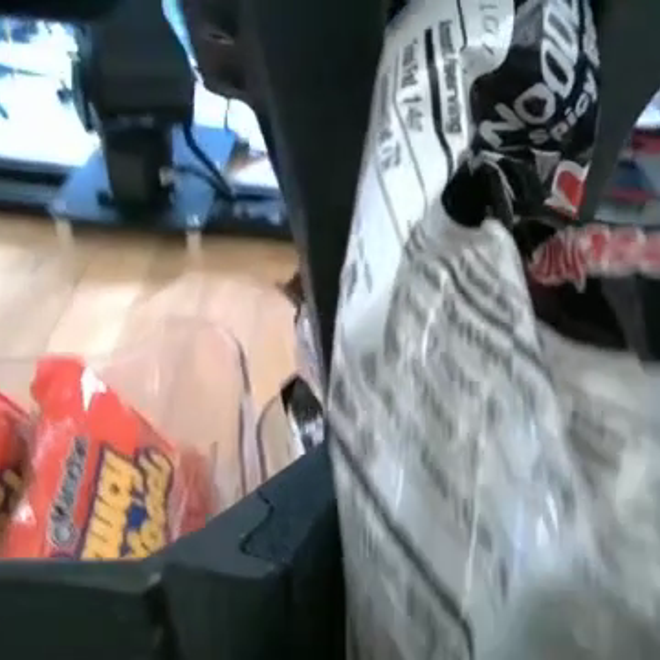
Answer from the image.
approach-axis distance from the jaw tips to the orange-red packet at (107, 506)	0.098 meters.
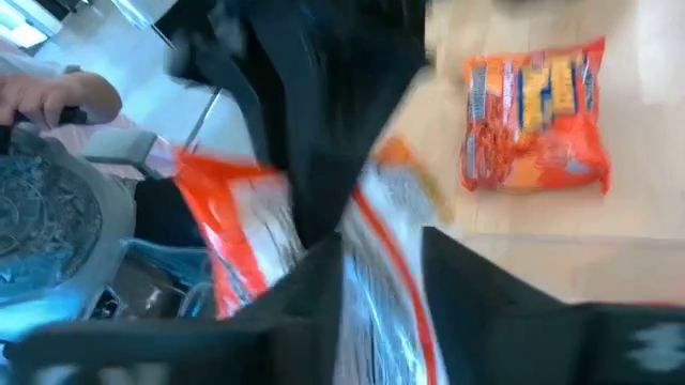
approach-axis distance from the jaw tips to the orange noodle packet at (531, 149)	0.185 meters.
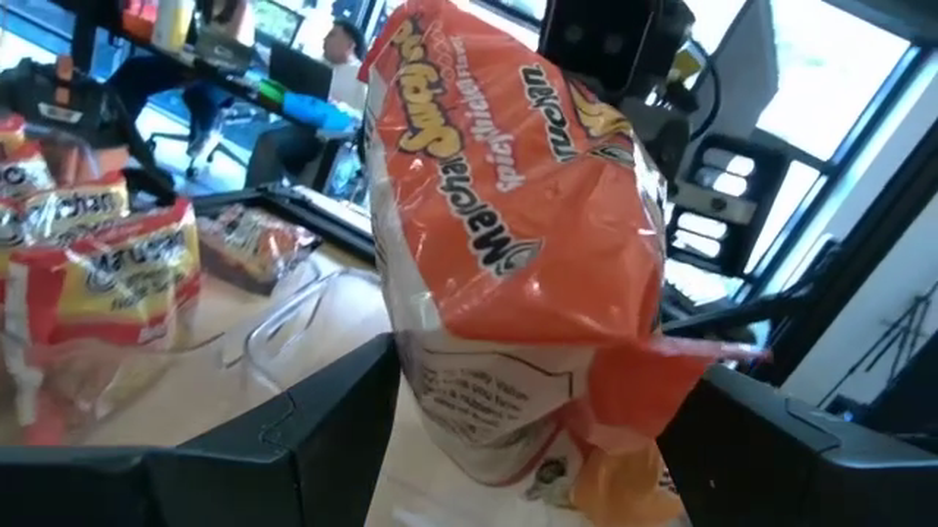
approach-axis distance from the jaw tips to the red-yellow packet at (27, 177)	0.206 meters.
